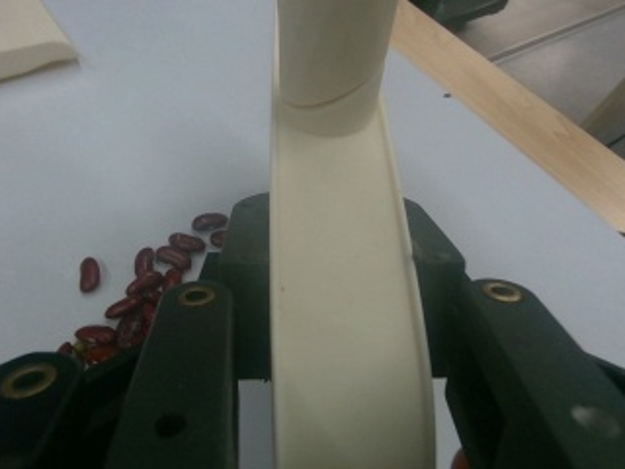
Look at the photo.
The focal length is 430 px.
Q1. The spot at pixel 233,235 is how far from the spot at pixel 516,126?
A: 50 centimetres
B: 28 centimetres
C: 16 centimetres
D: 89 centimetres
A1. B

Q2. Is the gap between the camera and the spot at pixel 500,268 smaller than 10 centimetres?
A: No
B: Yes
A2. A

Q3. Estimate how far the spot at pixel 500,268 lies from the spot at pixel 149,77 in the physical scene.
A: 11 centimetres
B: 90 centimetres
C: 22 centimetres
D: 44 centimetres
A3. C

